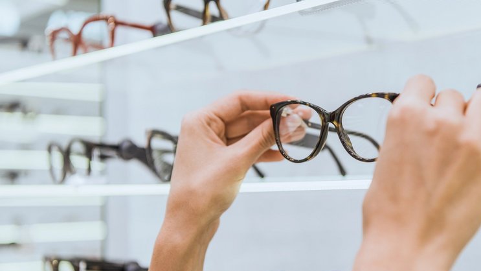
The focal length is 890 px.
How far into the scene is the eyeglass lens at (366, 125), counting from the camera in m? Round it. 0.64 meters
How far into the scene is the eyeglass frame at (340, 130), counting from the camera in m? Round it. 0.63 meters
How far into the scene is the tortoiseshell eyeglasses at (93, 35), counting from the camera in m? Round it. 0.94 meters
